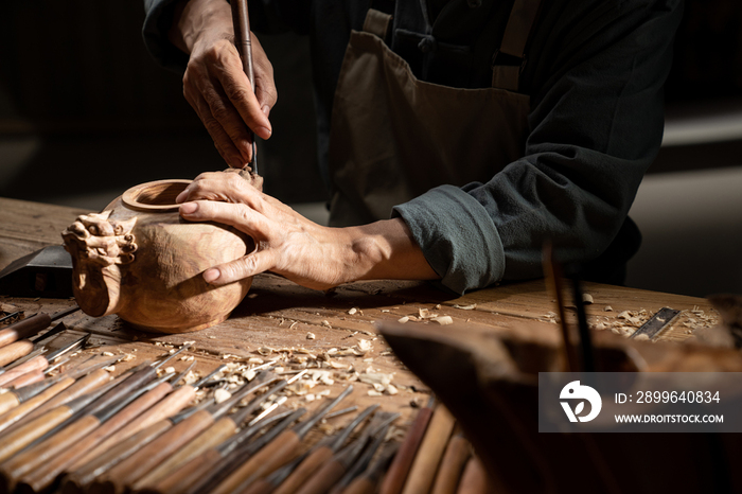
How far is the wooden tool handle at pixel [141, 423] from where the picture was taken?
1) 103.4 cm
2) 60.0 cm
2
